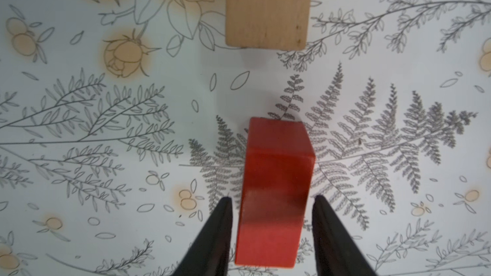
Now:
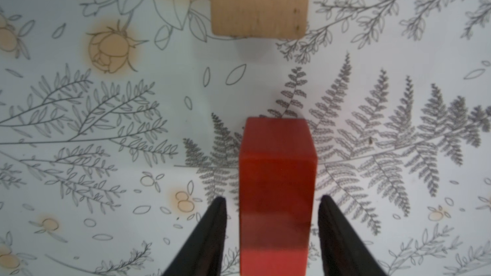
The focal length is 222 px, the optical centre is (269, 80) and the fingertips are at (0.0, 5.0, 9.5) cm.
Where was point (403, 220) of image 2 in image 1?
[389, 216]
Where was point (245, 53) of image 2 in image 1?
[249, 61]
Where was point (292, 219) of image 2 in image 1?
[287, 213]
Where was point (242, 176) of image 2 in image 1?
[245, 173]
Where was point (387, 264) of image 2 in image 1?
[375, 258]
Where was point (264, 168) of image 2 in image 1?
[265, 166]
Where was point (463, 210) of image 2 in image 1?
[442, 206]
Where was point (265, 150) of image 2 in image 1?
[266, 149]
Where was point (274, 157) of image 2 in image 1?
[276, 154]
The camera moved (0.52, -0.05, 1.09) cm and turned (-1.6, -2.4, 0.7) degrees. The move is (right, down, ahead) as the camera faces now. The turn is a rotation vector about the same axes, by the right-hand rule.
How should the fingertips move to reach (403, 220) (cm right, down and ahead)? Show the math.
Same point in image 1: (389, 216)
Lens distortion: small, but non-square pixels can throw off triangulation
Depth by eye ~ 12.6 cm
Right of the camera ~ 7.6 cm
Down from the camera ~ 7.5 cm
From the fingertips = (right, down, depth) - fingertips = (7.6, 7.5, 12.6) - (0.0, 5.0, 9.5) = (7.6, 2.5, 3.1) cm
Would the fingertips close on that exact spot? no
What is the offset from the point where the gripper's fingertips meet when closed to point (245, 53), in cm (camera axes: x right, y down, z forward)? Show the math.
Same point in image 1: (249, 61)
Lens distortion: small
Corrected for the turn = (249, 61) rotated by (1.6, 2.4, -0.7) degrees = (258, 55)
Shift in x = 258 - 245 = 13 px
Pixels from centre = 258 - 269 = -11 px
Depth = (focal length * move right - pixels from centre * move ahead) / shift = (222 * 0.52 - (-11) * 1.09) / 13 = (115.44 - (-11.99)) / 13 = 127.43 / 13 = 9.8 cm
Right of the camera = (x - centre x) * depth / focal length = (245 - 269) * 9.8 / 222 = -1.1 cm
Down from the camera = (y - centre y) * depth / focal length = (53 - 80) * 9.8 / 222 = -1.2 cm
From the fingertips = (right, down, depth) - fingertips = (-1.1, -1.2, 9.8) - (0.0, 5.0, 9.5) = (-1.1, -6.2, 0.3) cm
Would the fingertips close on that exact spot? no
